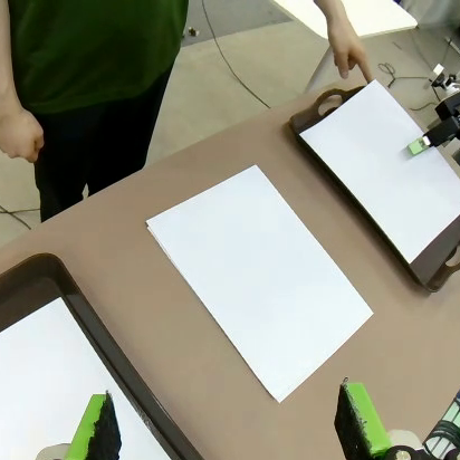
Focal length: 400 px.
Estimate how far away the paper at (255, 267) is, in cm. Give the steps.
True size ≈ 30.0 cm
Endpoints: (199, 195), (326, 359)
Size in the image = √((326 - 199)² + (359 - 195)²) = 207 px
Depth = focal length × true size / size in the image = 400 × 30.0 / 207 = 58.0 cm
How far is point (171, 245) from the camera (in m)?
0.55
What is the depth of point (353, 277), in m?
0.60
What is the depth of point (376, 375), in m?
0.55
